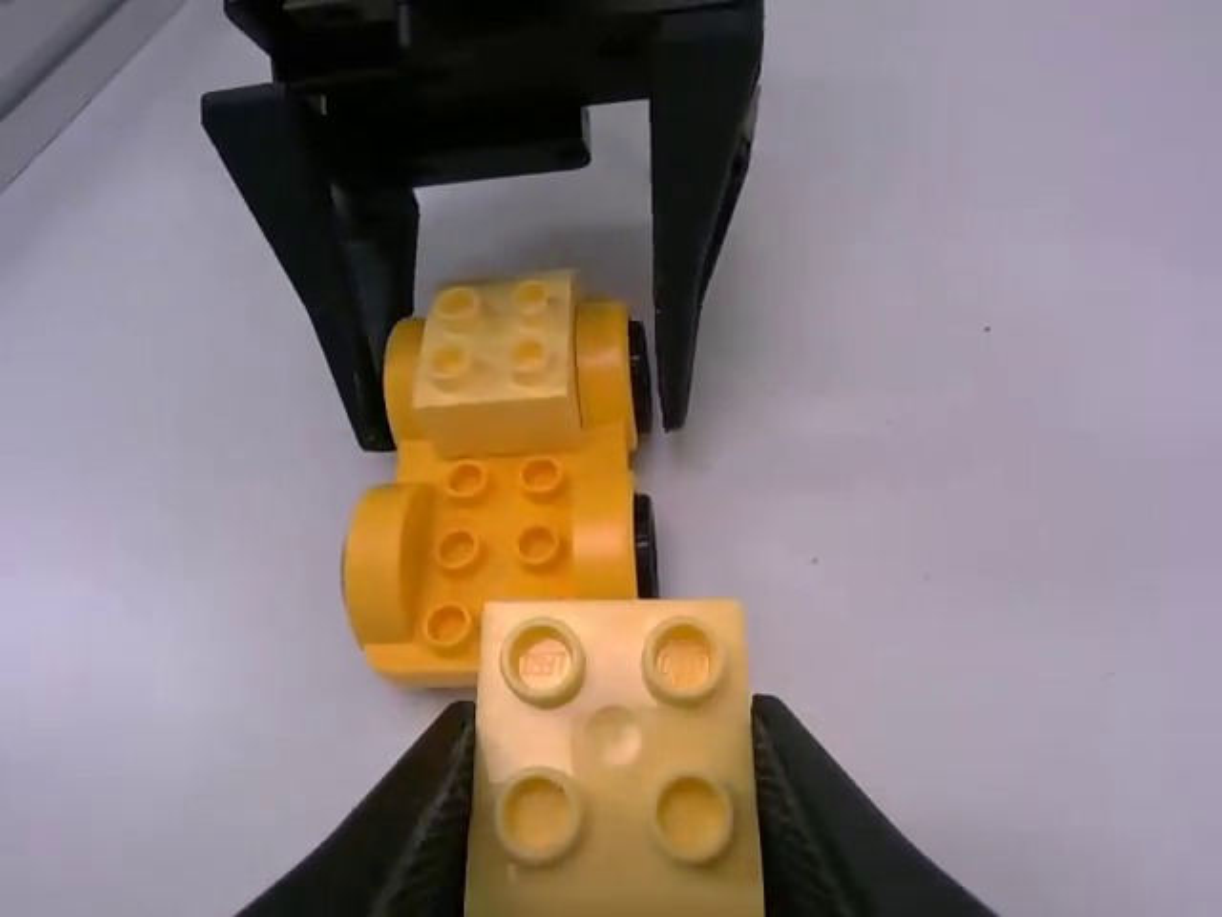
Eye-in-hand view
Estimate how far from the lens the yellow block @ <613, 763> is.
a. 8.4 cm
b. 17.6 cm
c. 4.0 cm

a

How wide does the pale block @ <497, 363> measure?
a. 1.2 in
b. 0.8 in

a

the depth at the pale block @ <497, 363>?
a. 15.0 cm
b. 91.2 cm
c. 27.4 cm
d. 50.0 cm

a

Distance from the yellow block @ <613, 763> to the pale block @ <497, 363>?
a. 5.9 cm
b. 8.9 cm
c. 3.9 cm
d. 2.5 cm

b

